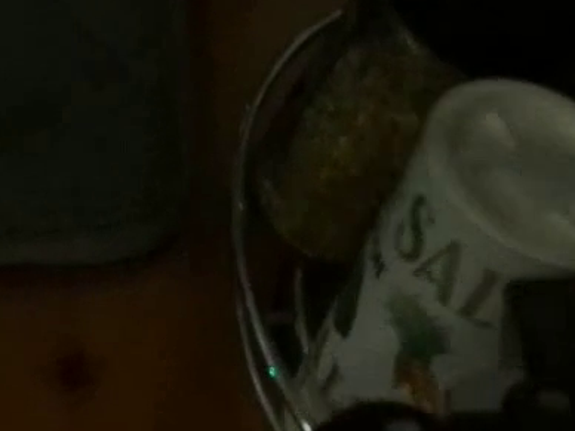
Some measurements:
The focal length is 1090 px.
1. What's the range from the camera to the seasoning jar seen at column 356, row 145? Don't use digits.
Nine inches.
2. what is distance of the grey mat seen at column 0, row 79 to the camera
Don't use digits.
Eleven inches.
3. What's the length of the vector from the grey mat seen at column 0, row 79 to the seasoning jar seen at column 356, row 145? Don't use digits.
Four inches.
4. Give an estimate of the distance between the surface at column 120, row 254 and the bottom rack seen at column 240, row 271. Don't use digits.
Two inches.
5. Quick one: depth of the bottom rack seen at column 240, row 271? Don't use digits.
Nine inches.
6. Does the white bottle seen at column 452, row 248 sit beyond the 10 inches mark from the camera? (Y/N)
N.
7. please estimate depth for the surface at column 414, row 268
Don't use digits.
Seven inches.
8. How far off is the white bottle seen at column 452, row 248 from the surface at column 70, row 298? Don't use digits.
Five inches.
